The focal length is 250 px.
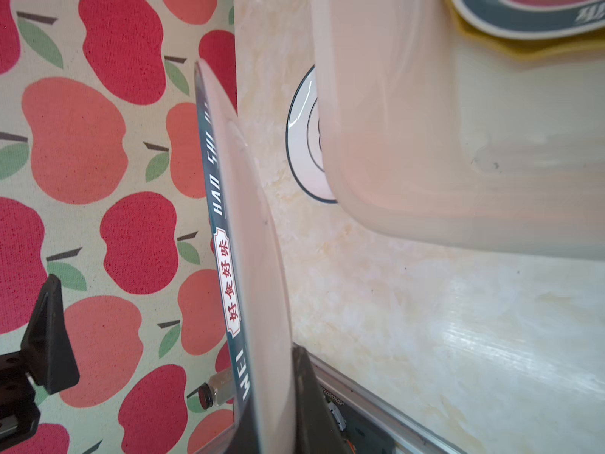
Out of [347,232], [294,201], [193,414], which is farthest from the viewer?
[193,414]

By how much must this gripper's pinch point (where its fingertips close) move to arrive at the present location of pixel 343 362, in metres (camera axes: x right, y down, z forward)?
(0.067, 0.140, 0.293)

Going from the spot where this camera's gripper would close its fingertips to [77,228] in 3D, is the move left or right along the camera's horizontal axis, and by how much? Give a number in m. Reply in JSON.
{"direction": "left", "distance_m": 0.370}

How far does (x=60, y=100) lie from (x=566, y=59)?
0.610 metres

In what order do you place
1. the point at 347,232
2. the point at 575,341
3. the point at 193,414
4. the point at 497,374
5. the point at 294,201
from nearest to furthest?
the point at 575,341 → the point at 497,374 → the point at 347,232 → the point at 294,201 → the point at 193,414

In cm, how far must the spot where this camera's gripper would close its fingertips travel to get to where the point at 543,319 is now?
24.8

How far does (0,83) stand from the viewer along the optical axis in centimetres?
32.4

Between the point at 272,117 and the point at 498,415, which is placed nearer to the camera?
the point at 498,415

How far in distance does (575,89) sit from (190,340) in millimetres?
670

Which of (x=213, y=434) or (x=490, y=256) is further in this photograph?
(x=213, y=434)

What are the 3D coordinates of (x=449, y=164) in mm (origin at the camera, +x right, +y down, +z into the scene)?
(145, -59, 262)

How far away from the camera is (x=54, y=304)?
0.605ft

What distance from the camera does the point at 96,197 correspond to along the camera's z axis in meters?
0.416

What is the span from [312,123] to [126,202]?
363 mm

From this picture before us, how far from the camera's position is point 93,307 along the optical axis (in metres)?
0.428

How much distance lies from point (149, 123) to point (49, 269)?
11.30 inches

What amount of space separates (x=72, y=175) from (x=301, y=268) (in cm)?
40.5

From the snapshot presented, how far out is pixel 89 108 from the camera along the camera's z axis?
0.396 meters

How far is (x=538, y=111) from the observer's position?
8.41 inches

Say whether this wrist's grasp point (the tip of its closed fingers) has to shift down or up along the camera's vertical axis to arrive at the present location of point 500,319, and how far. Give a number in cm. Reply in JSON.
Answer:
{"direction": "down", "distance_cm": 3.2}

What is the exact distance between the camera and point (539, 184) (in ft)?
0.720

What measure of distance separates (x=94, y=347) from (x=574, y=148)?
67.0 centimetres

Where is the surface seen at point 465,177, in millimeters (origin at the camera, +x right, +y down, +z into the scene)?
(155, -45, 254)

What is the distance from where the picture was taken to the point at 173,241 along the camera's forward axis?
20.29 inches

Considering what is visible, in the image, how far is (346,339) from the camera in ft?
1.245

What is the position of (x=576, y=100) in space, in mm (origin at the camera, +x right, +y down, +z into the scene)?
(201, -88, 199)

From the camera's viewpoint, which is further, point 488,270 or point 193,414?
point 193,414
